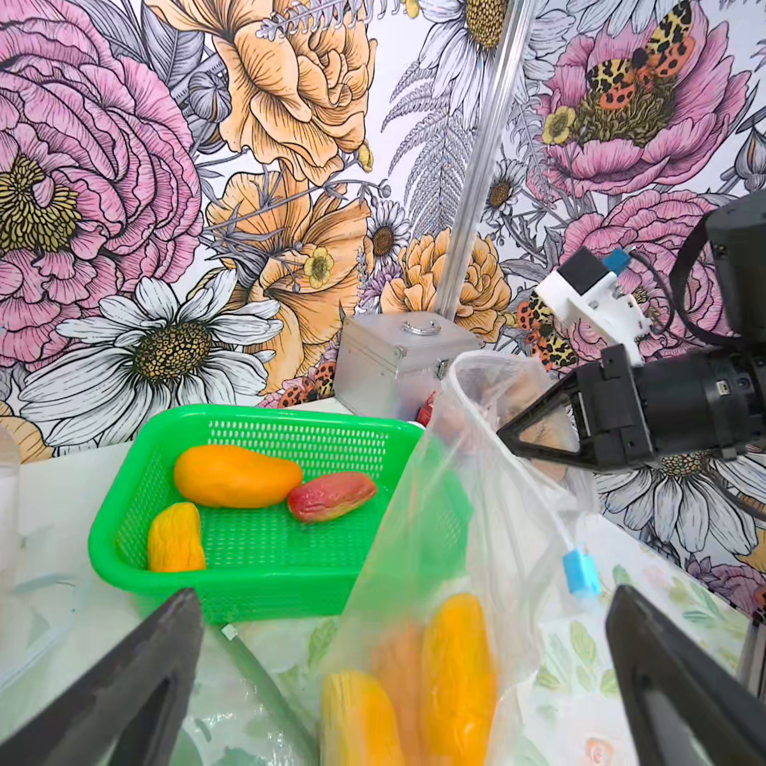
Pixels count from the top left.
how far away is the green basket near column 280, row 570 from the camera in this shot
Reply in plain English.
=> Judging by eye, the green basket near column 280, row 570 is 377 mm from the camera.
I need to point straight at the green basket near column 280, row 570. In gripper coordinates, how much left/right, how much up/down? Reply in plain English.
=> To center the green basket near column 280, row 570 on the tool axis, the gripper moves 114 mm to the left and 228 mm down.
